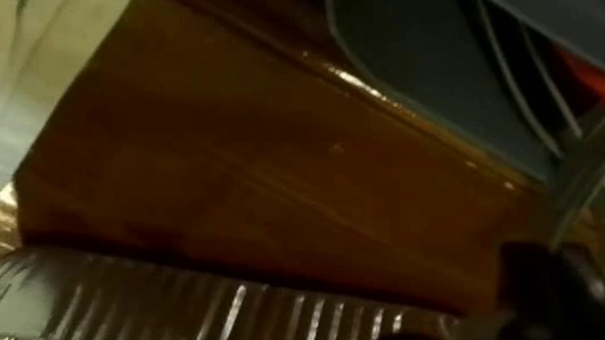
[request] what's the real distance the point at x=310, y=181 to the point at x=116, y=159
No need to be exact.
[reply] Approximately 8 cm.
[request] Measure the straight-line distance from the point at x=150, y=146 to the point at x=427, y=74. No need to be exact.
[reply] Approximately 13 cm.
[request] Which is at a greater distance from the camera, the point at x=246, y=21 or the point at x=116, y=159?
[reply] The point at x=116, y=159.
